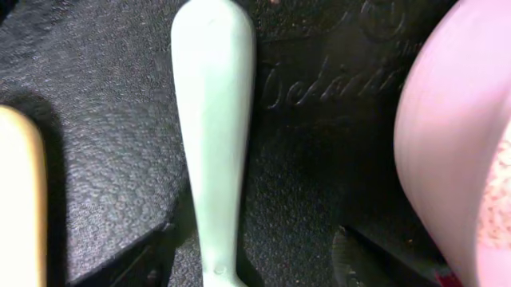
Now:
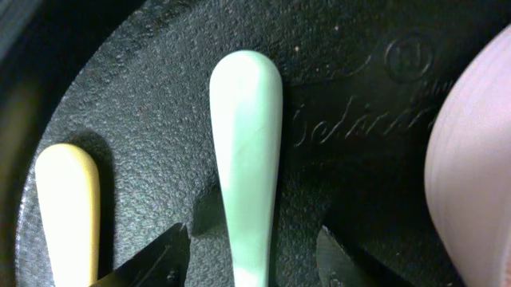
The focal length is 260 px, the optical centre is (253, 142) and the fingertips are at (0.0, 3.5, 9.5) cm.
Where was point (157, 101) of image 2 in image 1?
[113, 56]
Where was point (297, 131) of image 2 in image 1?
[270, 92]
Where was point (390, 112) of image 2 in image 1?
[363, 72]
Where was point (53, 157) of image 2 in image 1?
out of view
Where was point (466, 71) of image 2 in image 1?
[435, 32]
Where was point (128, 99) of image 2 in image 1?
[77, 52]
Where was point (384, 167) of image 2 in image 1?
[357, 130]
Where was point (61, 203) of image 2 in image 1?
out of view
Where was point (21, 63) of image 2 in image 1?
out of view
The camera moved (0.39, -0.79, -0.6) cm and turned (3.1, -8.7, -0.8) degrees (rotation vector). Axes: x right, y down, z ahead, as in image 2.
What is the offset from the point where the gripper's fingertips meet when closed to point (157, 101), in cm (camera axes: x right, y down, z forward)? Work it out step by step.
Match in image 1: (113, 56)
Lens distortion: small
With the camera's turn undone = (113, 56) rotated by (-3.1, 8.7, 0.8) degrees = (163, 75)
Disparity in y = 75 - 101 = -26 px
Pixels from centre = 75 - 142 = -67 px
Depth = (focal length * move down - pixels from centre * move ahead) / disparity = (260 * (-0.79) - (-67) * (-0.6)) / (-26) = (-205.4 - 40.2) / (-26) = -245.6 / (-26) = 9.4 cm
Right of the camera = (x - centre x) * depth / focal length = (157 - 253) * 9.4 / 260 = -3.5 cm
Down from the camera = (y - centre y) * depth / focal length = (101 - 142) * 9.4 / 260 = -1.5 cm
From the fingertips = (right, down, depth) - fingertips = (-3.5, -1.5, 9.4) - (0.0, 3.5, 9.5) = (-3.5, -5.0, -0.1) cm
Would the fingertips close on that exact spot? no
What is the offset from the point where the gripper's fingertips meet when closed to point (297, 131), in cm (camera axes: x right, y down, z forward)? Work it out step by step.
Match in image 1: (270, 92)
Lens distortion: small
With the camera's turn undone = (270, 92) rotated by (-3.1, 8.7, 0.8) degrees = (311, 106)
Disparity in y = 106 - 131 = -25 px
Pixels from centre = 106 - 142 = -36 px
Depth = (focal length * move down - pixels from centre * move ahead) / disparity = (260 * (-0.79) - (-36) * (-0.6)) / (-25) = (-205.4 - 21.6) / (-25) = -227 / (-25) = 9.1 cm
Right of the camera = (x - centre x) * depth / focal length = (297 - 253) * 9.1 / 260 = 1.5 cm
Down from the camera = (y - centre y) * depth / focal length = (131 - 142) * 9.1 / 260 = -0.4 cm
From the fingertips = (right, down, depth) - fingertips = (1.5, -0.4, 9.1) - (0.0, 3.5, 9.5) = (1.5, -3.9, -0.4) cm
Would the fingertips close on that exact spot? no
